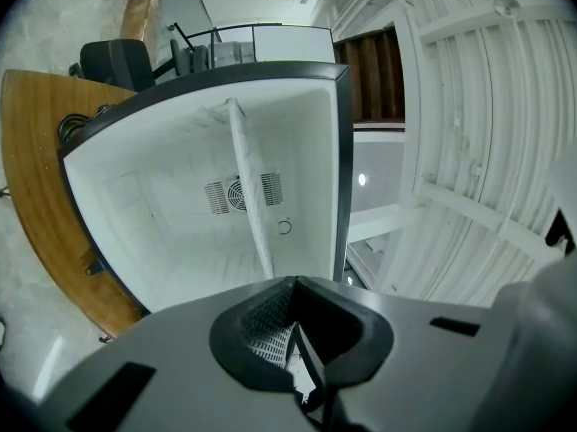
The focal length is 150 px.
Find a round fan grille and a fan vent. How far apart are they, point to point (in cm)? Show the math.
Round fan grille: at (235, 193), depth ≈ 36.3 cm
Fan vent: at (215, 192), depth ≈ 35.4 cm
Offset across the image ≈ 5.1 cm
Depth offset = 36.3 - 35.4 = 0.9 cm
Straight-line distance = √(offset across the image² + depth offset²) = √(5.1² + 0.9²) = 5.2 cm
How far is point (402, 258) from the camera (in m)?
1.824
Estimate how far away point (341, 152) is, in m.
0.169
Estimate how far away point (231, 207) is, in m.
0.378
